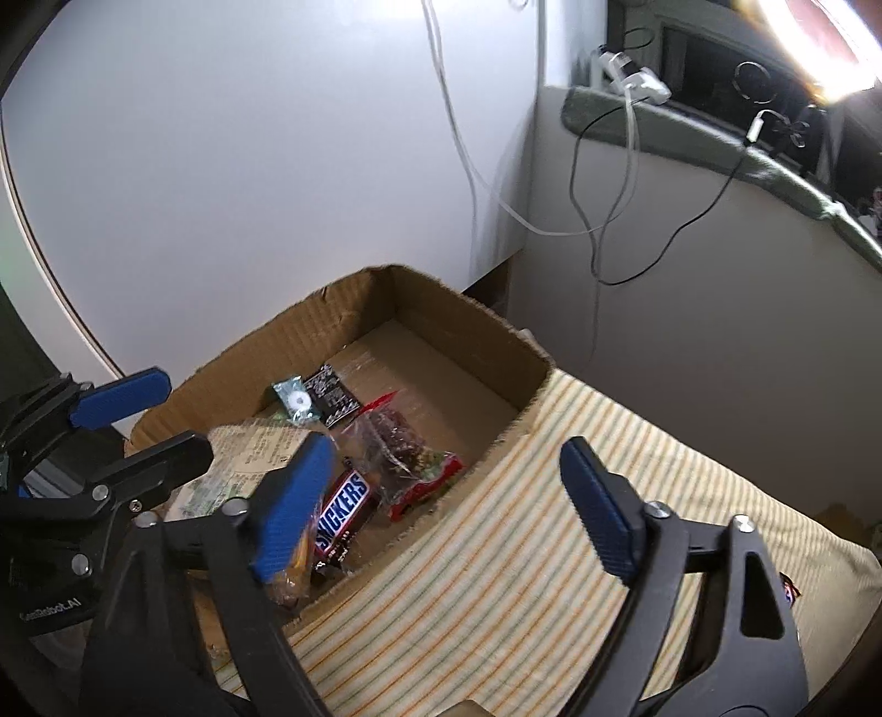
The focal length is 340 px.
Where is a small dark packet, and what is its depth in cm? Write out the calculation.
Pixel: (332, 396)
Opposite edges: (316, 407), (344, 385)
Size in the image = √((344 - 316)² + (407 - 385)²) = 36 px
Physical size ≈ 2.7 cm
Distance from the camera = focal length × physical size / size in the image = 340 × 2.7 / 36 = 25.5 cm
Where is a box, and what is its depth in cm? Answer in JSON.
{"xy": [390, 327], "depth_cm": 29.8}
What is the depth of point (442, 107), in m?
0.31
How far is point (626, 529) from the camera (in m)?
0.06
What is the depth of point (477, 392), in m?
0.25
